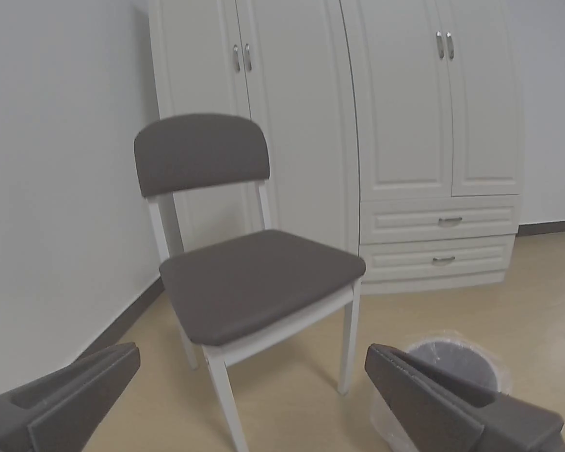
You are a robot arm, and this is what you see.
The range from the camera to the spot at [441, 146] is 89.8 cm.
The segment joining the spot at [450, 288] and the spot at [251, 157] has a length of 110.2 cm.
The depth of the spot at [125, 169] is 100.6 cm.
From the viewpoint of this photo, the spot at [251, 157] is 72.2 cm away.
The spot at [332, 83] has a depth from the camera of 86.2 cm.
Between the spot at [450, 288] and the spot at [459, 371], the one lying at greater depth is the spot at [450, 288].
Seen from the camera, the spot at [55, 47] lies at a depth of 55.4 cm.
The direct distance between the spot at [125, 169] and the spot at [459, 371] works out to 139.1 cm.
